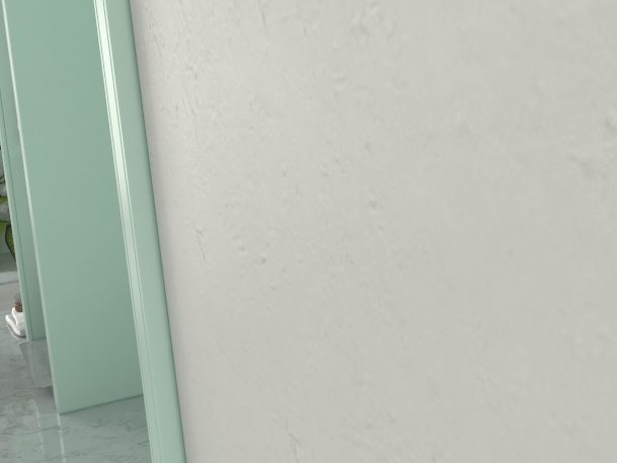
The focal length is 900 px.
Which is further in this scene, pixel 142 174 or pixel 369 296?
pixel 142 174

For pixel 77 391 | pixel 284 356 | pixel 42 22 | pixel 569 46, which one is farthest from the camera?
pixel 77 391

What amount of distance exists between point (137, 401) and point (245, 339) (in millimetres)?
1067

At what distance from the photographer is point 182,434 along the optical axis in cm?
79

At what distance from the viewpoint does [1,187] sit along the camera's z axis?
3.32m

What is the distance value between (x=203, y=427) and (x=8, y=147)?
1.35m

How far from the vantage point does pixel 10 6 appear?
1451 millimetres

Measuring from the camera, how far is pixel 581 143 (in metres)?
0.26

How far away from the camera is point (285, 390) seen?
0.53 m

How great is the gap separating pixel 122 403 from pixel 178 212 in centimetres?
98

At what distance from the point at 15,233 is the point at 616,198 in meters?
1.83

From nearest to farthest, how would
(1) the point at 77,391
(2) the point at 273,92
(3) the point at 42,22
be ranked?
(2) the point at 273,92
(3) the point at 42,22
(1) the point at 77,391

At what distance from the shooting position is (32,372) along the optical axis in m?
1.73

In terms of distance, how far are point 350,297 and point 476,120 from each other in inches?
5.6

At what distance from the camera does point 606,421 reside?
270mm

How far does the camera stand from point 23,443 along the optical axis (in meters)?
1.46

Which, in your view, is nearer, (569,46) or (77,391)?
(569,46)

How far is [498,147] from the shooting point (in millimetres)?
292

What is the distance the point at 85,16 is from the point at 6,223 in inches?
74.0

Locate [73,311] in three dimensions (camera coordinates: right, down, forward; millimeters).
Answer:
(-404, 137, 1554)

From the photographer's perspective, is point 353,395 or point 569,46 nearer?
point 569,46

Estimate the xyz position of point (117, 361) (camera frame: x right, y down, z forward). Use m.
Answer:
(-0.34, 0.23, 1.60)

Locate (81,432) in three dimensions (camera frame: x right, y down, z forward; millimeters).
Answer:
(-366, 321, 1476)
